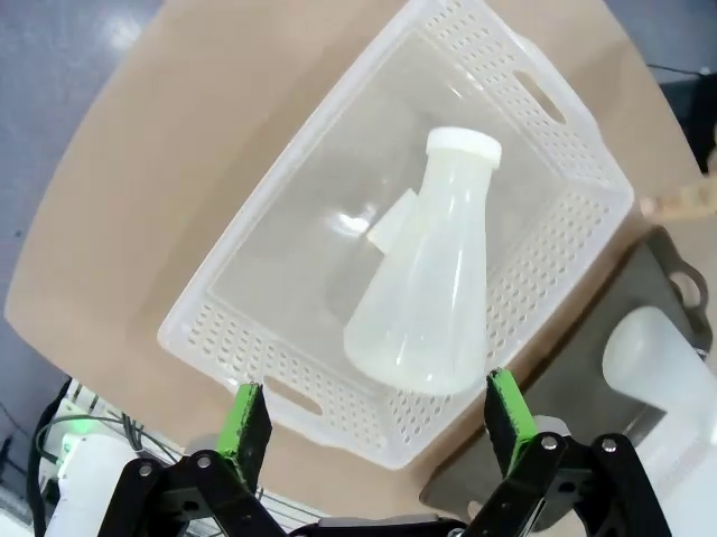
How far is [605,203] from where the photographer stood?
0.873ft

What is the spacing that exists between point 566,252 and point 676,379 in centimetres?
19.9

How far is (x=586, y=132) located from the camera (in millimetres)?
231

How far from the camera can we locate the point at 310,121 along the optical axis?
217mm

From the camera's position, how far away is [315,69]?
0.264 metres

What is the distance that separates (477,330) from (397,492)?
25.2 cm

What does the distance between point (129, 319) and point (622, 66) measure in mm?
504

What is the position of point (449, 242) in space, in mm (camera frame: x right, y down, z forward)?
(58, -20, 254)

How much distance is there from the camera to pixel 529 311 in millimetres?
289

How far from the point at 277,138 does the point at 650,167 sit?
36.7cm

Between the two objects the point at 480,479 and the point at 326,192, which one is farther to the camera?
the point at 480,479

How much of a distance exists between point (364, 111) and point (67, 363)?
339 millimetres

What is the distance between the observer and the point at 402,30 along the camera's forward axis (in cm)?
20.4

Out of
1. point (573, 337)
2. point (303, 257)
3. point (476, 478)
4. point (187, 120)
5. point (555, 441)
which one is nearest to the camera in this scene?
point (555, 441)

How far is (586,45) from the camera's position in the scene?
284mm

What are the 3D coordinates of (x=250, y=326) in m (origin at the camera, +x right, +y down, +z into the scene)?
(-0.085, 0.041, 0.312)

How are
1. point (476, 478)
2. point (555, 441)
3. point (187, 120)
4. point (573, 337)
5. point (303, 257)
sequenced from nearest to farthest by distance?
point (555, 441), point (187, 120), point (303, 257), point (573, 337), point (476, 478)

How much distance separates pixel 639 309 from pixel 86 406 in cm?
71.7

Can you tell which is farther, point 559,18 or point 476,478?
point 476,478

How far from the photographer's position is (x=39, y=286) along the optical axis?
0.901 feet

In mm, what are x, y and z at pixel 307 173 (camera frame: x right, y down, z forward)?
(-37, -72, 286)

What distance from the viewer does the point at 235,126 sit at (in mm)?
267

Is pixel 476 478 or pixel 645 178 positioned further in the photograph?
pixel 476 478
